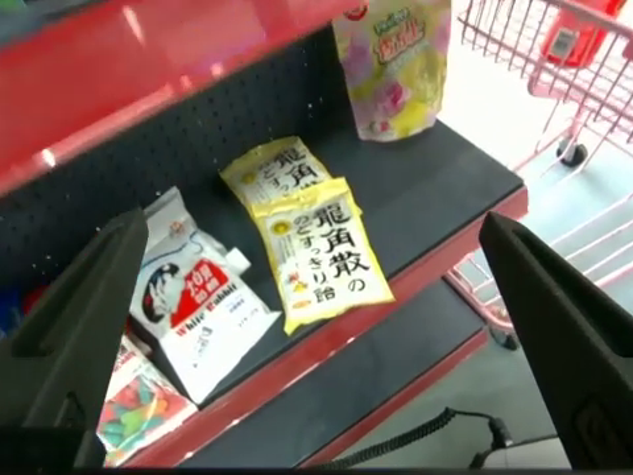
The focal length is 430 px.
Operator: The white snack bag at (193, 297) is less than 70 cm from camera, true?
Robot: yes
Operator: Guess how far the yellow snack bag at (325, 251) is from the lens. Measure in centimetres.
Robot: 55.1 cm
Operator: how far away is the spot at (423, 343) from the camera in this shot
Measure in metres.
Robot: 0.905 m
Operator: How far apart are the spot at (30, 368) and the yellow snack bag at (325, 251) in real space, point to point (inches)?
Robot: 19.0 in
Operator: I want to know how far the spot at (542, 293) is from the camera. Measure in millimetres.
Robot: 103 mm
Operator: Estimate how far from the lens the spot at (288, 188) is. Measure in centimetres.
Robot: 61.8 cm
